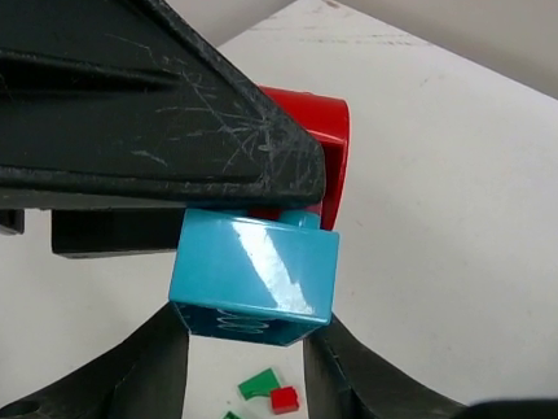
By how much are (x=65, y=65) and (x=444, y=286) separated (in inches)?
16.60

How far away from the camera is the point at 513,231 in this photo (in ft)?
1.59

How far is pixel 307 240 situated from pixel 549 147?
0.53m

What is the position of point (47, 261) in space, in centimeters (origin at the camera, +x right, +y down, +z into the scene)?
(-26.2, 5.9, 56.7)

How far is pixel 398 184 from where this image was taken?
547 millimetres

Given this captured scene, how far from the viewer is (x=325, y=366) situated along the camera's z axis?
94 millimetres

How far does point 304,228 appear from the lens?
10.3cm

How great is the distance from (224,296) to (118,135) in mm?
36

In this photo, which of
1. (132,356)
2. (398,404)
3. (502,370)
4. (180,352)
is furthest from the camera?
(502,370)

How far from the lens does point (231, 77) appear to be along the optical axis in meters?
0.10

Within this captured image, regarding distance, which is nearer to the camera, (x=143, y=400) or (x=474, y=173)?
(x=143, y=400)

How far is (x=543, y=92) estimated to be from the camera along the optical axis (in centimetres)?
62.7

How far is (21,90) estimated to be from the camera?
0.313ft

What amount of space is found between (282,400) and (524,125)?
1.307 feet

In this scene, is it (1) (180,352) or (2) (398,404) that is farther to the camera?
(1) (180,352)

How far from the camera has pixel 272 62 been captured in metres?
0.73

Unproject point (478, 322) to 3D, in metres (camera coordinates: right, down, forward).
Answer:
(0.169, 0.096, 0.432)

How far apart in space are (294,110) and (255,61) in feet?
2.15

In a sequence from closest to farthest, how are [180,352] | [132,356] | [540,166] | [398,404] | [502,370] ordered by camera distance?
1. [398,404]
2. [132,356]
3. [180,352]
4. [502,370]
5. [540,166]

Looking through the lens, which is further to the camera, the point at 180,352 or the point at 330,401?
the point at 180,352

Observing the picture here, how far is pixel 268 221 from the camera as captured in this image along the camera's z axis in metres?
0.10

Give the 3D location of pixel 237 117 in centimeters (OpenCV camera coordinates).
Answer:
(-0.8, -1.8, 10.3)
